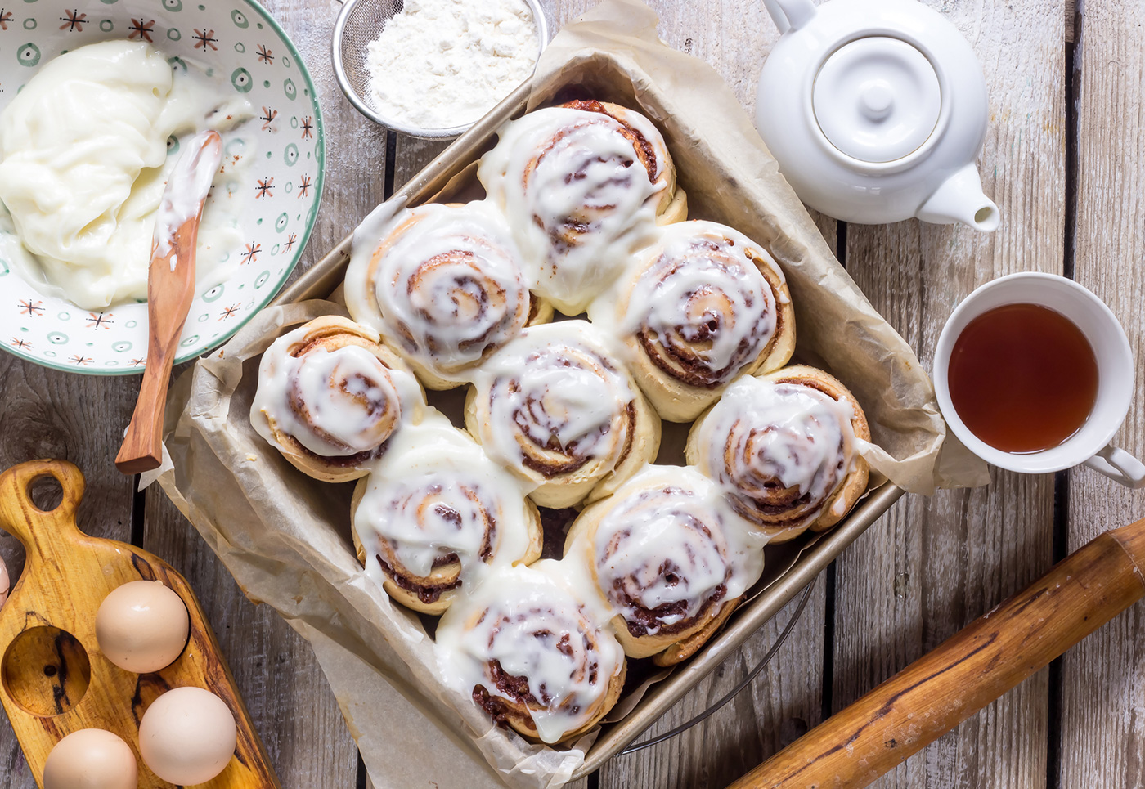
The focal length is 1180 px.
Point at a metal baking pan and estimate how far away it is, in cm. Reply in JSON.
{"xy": [779, 557], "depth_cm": 54.0}
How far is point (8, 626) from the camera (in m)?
0.550
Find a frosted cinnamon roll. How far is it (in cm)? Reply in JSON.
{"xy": [581, 192], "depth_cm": 49.9}
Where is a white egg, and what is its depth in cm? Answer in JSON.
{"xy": [188, 735], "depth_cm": 52.6}
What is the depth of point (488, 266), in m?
0.501
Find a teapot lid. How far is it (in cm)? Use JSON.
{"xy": [877, 99], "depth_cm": 50.6}
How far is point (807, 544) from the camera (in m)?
0.523
